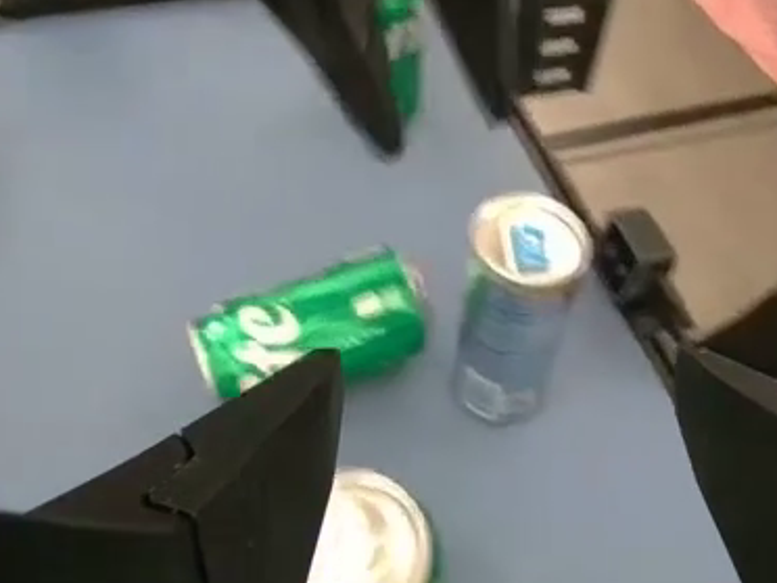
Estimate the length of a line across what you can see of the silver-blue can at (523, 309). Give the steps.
Physical span ~ 4.9 cm
Edge pixels: (465, 304), (567, 314)
Apparent span = sqrt((567 - 465)**2 + (314 - 304)**2) = 102 px
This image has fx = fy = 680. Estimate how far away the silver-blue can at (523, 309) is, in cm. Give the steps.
Distance from the camera = focal length * physical span / apparent span = 680 * 4.9 / 102 = 32.7 cm
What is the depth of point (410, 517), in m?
0.234
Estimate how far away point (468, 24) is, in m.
0.274
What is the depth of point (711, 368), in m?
0.095
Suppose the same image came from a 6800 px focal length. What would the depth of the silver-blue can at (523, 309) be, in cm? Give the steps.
Distance from the camera = focal length * physical span / apparent span = 6800 * 4.9 / 102 = 326.7 cm
